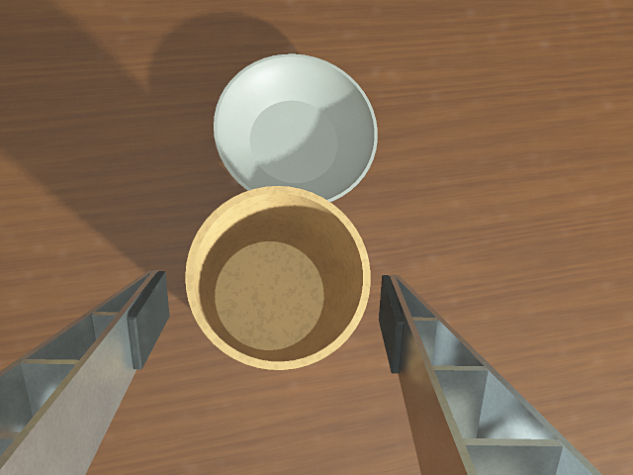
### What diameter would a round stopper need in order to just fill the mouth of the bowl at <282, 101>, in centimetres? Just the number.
8.2

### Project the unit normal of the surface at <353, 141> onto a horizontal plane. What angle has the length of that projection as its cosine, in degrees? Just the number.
53

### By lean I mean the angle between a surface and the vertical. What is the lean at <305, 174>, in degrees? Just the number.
90

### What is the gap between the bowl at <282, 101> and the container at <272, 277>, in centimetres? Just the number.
1.1

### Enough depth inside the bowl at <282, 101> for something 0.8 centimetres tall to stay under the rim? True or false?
true

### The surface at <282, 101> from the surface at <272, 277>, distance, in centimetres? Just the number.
9.9

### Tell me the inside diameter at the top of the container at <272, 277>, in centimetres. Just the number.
6.3

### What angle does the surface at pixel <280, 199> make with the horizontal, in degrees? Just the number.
89

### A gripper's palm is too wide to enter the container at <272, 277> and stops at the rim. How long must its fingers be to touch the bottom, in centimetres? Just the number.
7.1

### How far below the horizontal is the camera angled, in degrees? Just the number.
75

